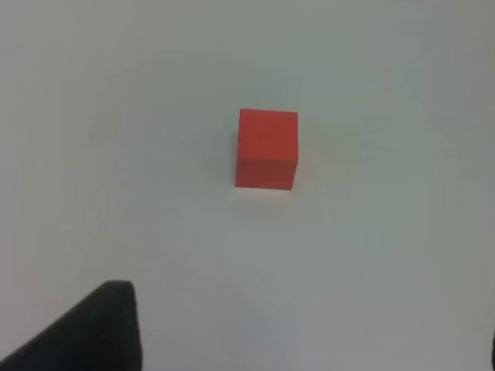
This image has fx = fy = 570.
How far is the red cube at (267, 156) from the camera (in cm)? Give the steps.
Actual span ≈ 5.4 cm
Edges: (265, 188), (270, 111)
Span in the image = √((270 - 265)² + (188 - 111)²) = 77 px
Distance = focal length · actual span / span in the image = 570 · 5.4 / 77 = 40.0 cm
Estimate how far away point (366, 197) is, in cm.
41.0
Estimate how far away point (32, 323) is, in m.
0.332
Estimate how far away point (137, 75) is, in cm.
44.3
